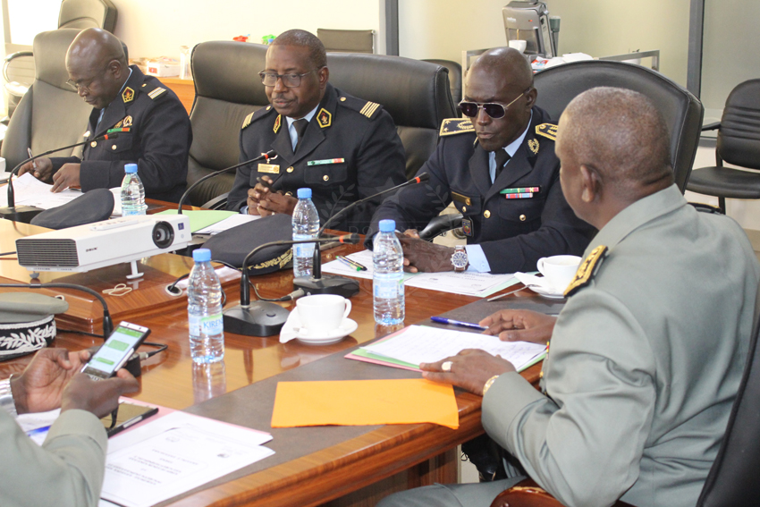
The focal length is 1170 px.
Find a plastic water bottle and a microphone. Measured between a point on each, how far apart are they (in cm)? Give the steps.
Plastic water bottle: at (205, 310), depth ≈ 228.1 cm
Microphone: at (266, 309), depth ≈ 246.4 cm
Gap in the image plane ≈ 10.3 cm
Depth gap = 246.4 - 228.1 = 18.3 cm
Total distance = √(gap in the image plane² + depth gap²) = √(10.3² + 18.3²) = 21.0 cm
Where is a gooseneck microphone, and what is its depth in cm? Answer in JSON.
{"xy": [336, 280], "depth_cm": 265.4}
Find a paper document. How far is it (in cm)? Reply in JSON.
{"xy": [431, 279], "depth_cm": 277.6}
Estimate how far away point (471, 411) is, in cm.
207.5
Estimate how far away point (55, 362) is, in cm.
213.8
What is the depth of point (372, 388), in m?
2.13
